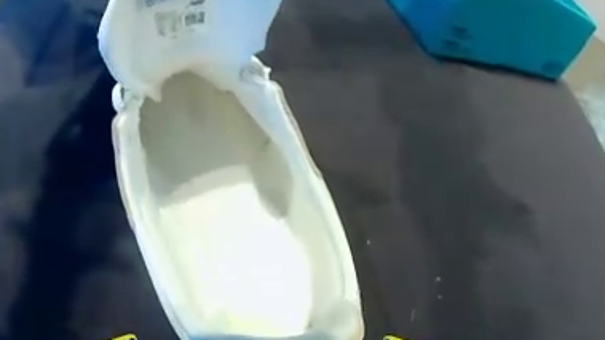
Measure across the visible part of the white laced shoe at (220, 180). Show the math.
Real size ≈ 8.2 cm
Opposite edges: (124, 204), (311, 158)
Apparent size = √((311 − 124)² + (204 − 158)²) = 193 px
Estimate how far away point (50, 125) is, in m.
0.258
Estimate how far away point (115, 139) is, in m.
0.117
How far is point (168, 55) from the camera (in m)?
0.146
